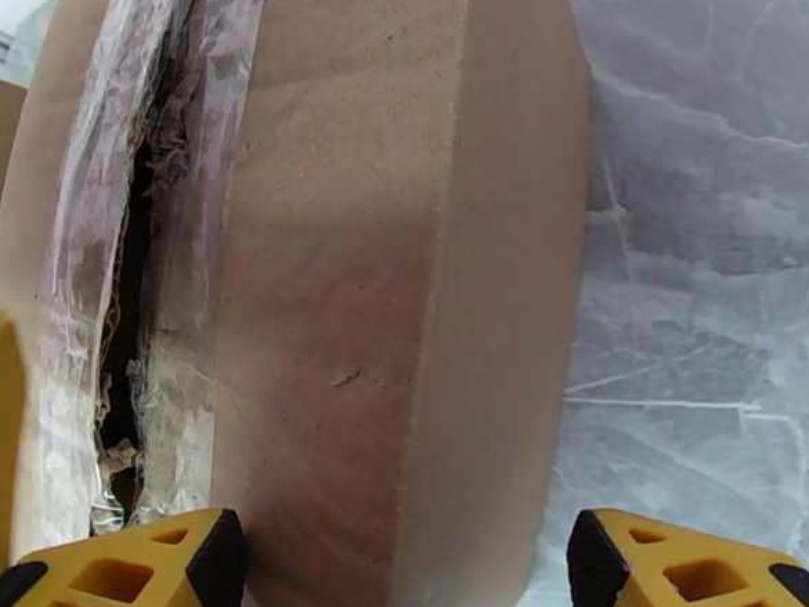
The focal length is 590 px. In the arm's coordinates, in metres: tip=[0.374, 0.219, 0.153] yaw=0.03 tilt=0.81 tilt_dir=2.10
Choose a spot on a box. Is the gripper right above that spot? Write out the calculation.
Box: pixel (379, 356)
Going straight down, the gripper lands at: (417, 538)
Error right in the picture: about 0.004 m
Error up in the picture: about 0.031 m
Picture right, in the arm's axes = (cos(yaw), sin(yaw)) = (cos(0.03), sin(0.03)) = (1.000, 0.030)
Picture up, in the arm's axes = (-sin(yaw), cos(yaw)) = (-0.030, 1.000)
Move = error right * picture right + error up * picture up = 0.004 * (1.000, 0.030) + 0.031 * (-0.030, 1.000) = (0.003, 0.031) m
Target = tip + move = (0.374, 0.219) + (0.003, 0.031) = (0.377, 0.250) m
Distance to move = sqrt(0.003^2 + 0.031^2) = 0.031 m
Lined up (within 0.02 m)? 0.031 >= 0.02, so no
